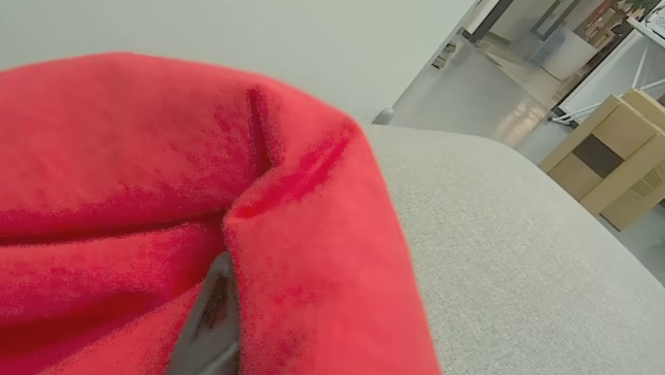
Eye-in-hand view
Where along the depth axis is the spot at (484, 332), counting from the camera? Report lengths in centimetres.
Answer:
Approximately 41.5 centimeters.
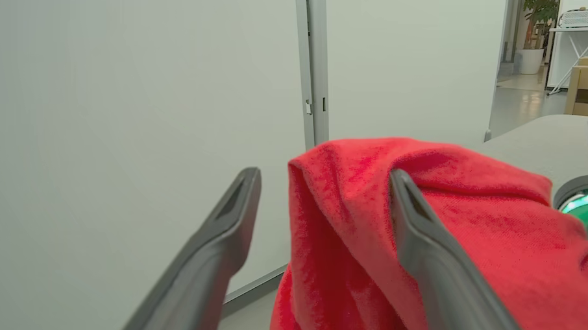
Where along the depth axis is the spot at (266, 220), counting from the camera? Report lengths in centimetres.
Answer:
Approximately 77.4 centimeters.
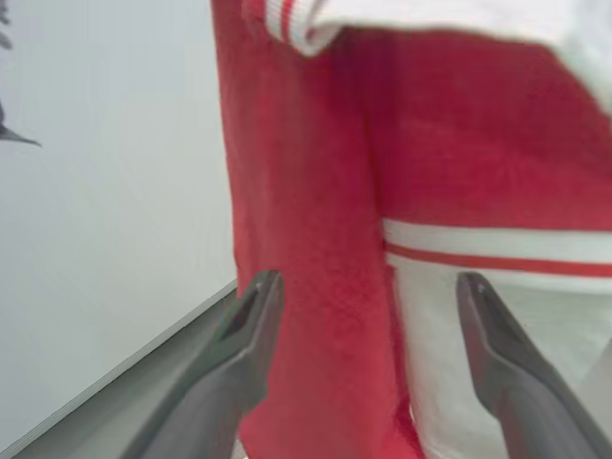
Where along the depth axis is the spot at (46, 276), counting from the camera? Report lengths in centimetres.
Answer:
Approximately 57.7 centimeters.
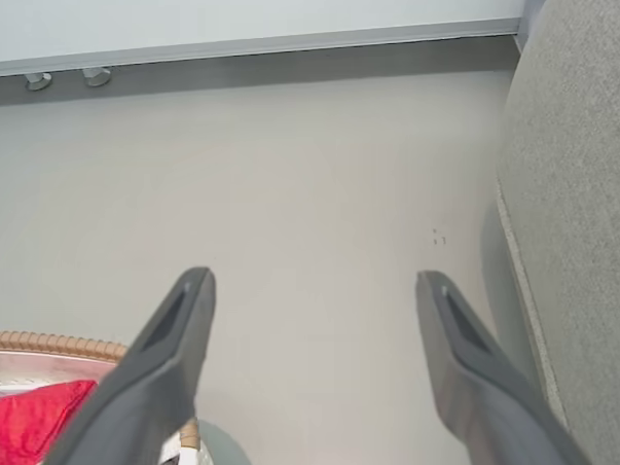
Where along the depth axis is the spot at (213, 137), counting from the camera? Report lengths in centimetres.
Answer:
Approximately 62.4 centimeters.
